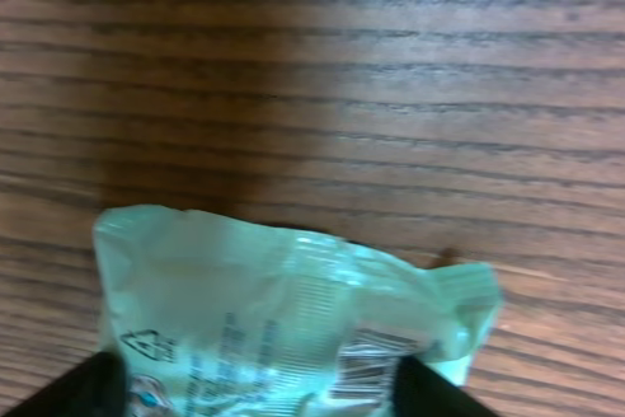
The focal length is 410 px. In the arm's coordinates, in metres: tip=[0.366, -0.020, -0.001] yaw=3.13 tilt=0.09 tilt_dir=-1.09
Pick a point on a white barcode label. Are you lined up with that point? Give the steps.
White barcode label: pixel (374, 350)
Going straight down, the gripper lands at: (251, 375)
Offset right in the image ≈ 0.027 m
Offset up in the image ≈ 0.009 m
Image right, in the arm's axes = (cos(yaw), sin(yaw)) = (cos(3.13), sin(3.13)) = (-1.000, 0.012)
Image up, in the arm's axes = (-sin(yaw), cos(yaw)) = (-0.012, -1.000)
Move = offset right × image right + offset up × image up = 0.027 × (-1.000, 0.012) + 0.009 × (-0.012, -1.000) = (-0.027, -0.009) m
New position = tip + move = (0.366, -0.020) + (-0.027, -0.009) = (0.339, -0.029) m
Length of the move = √((-0.027)² + (-0.009)²) = 0.028 m
Lined up (within 0.02 m)? 0.028 ≥ 0.02, so no
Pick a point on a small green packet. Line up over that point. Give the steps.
Small green packet: pixel (263, 318)
Going straight down, the gripper lands at: (251, 375)
Offset right in the image ≈ 0.002 m
Offset up in the image ≈ 0.017 m
Image right, in the arm's axes = (cos(yaw), sin(yaw)) = (cos(3.13), sin(3.13)) = (-1.000, 0.012)
Image up, in the arm's axes = (-sin(yaw), cos(yaw)) = (-0.012, -1.000)
Move = offset right × image right + offset up × image up = 0.002 × (-1.000, 0.012) + 0.017 × (-0.012, -1.000) = (-0.002, -0.017) m
New position = tip + move = (0.366, -0.020) + (-0.002, -0.017) = (0.364, -0.037) m
Length of the move = √((-0.002)² + (-0.017)²) = 0.017 m
Lined up already (within 0.02 m)? 0.017 < 0.02, so yes
